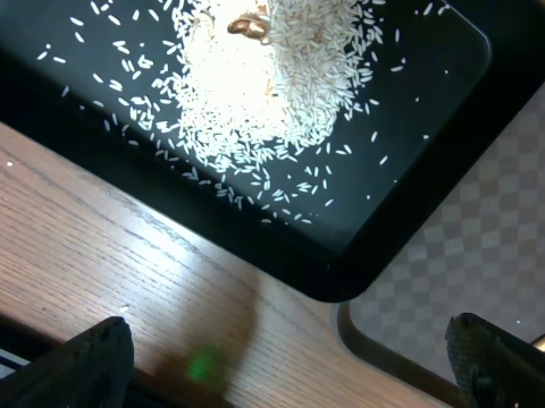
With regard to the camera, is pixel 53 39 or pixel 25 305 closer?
pixel 53 39

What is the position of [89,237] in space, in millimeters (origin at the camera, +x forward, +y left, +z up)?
(254, 124, -23)

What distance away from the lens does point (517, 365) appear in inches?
2.56

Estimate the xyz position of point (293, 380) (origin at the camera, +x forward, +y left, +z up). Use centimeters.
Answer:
(29.4, -1.7, -14.2)

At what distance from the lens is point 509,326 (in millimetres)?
266

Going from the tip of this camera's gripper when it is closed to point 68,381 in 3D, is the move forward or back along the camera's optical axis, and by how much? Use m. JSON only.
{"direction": "back", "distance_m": 0.021}

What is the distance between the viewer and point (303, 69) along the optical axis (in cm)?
20.5

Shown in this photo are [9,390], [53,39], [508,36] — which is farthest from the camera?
[53,39]

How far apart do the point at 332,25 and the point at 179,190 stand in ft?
0.427

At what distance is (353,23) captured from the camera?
199 millimetres

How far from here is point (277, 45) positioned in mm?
199

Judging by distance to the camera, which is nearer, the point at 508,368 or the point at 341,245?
the point at 508,368

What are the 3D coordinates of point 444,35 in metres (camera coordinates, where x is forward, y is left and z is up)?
(0.200, -0.096, 0.094)

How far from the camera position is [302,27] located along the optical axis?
0.196 meters

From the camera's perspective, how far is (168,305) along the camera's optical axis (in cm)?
27.1

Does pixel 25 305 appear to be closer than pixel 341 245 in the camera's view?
No

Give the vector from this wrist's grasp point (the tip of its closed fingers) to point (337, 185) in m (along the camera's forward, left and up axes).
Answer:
(0.138, -0.038, 0.046)

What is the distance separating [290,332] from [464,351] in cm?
20.7

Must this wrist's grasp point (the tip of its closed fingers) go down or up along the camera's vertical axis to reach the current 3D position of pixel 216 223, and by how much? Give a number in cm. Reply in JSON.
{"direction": "up", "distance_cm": 2.2}

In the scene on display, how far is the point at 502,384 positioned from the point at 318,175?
0.565 ft

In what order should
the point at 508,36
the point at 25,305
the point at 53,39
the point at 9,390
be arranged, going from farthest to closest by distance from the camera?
the point at 25,305, the point at 53,39, the point at 508,36, the point at 9,390

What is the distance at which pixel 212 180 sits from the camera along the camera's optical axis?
9.22 inches

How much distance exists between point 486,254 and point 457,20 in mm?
151

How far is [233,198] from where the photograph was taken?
0.238 m

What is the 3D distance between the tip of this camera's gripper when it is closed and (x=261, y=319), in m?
0.186

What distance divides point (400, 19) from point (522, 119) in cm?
9.6

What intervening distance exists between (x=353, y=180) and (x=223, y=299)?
0.415 feet
